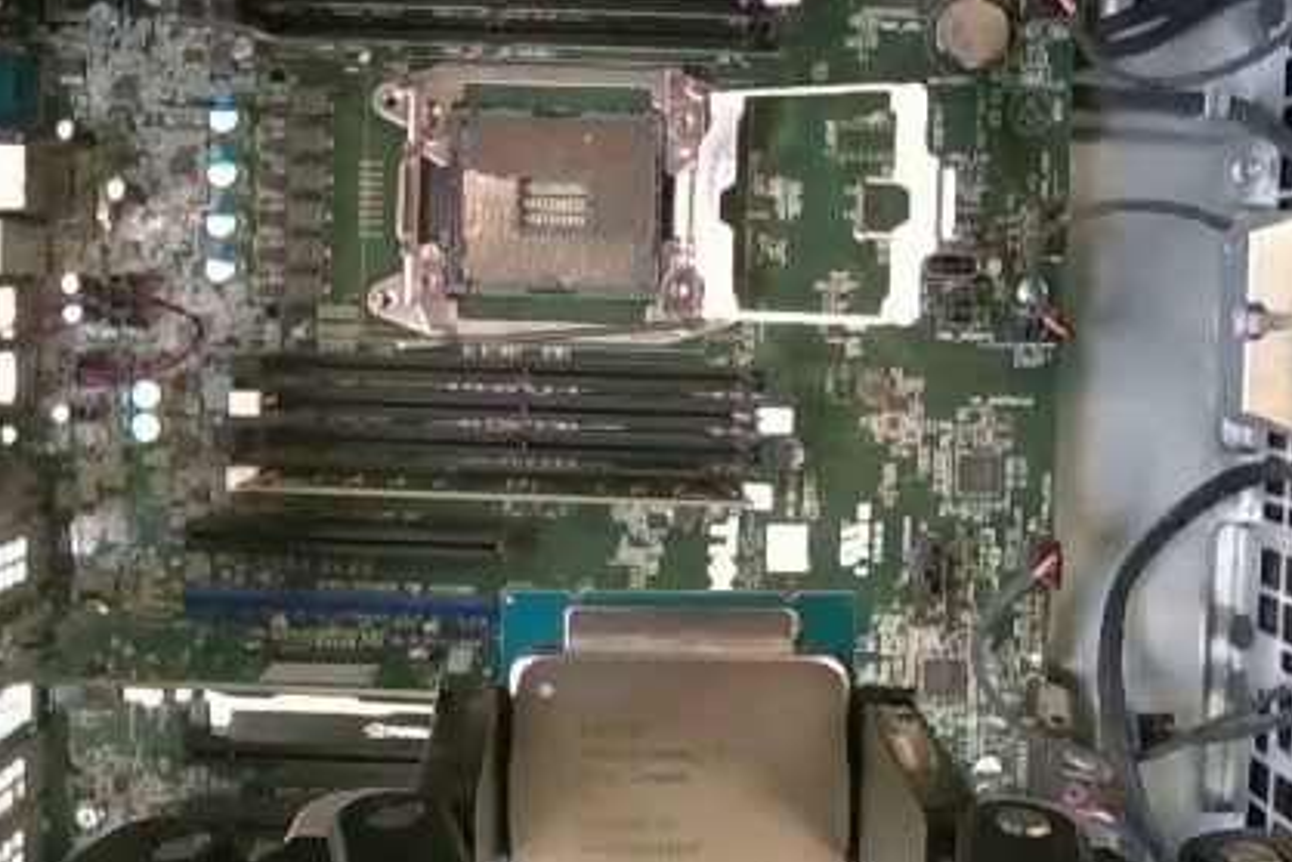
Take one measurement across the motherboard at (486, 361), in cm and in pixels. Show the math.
Physical span ≈ 28.9 cm
Edges: (28, 350), (1054, 376)
Apparent span = sqrt((1054 - 28)^2 + (376 - 350)^2) = 1026 px
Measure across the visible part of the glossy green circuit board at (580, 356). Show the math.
Physical span ≈ 28.4 cm
Edges: (47, 342), (1054, 370)
Apparent span = sqrt((1054 - 47)^2 + (370 - 342)^2) = 1007 px
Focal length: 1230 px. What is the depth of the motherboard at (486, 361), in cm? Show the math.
Depth = focal length * physical span / apparent span = 1230 * 28.9 / 1026 = 34.6 cm
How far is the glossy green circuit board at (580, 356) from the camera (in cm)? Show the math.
Depth = focal length * physical span / apparent span = 1230 * 28.4 / 1007 = 34.7 cm
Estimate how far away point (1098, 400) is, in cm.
36.0
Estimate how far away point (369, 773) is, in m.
0.348
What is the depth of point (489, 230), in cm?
34.2
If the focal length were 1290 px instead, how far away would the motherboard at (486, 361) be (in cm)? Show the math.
Depth = focal length * physical span / apparent span = 1290 * 28.9 / 1026 = 36.3 cm
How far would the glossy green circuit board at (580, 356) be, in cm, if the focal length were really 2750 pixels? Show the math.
Depth = focal length * physical span / apparent span = 2750 * 28.4 / 1007 = 77.6 cm
